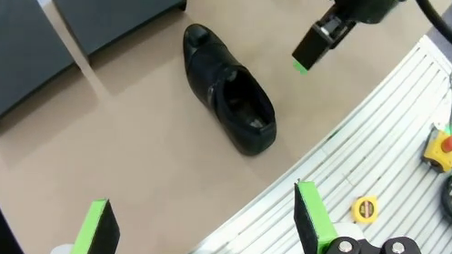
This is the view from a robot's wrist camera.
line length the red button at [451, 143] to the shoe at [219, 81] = 570 mm.
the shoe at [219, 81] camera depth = 515 mm.
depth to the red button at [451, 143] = 602 mm.
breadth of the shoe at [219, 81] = 94 mm.
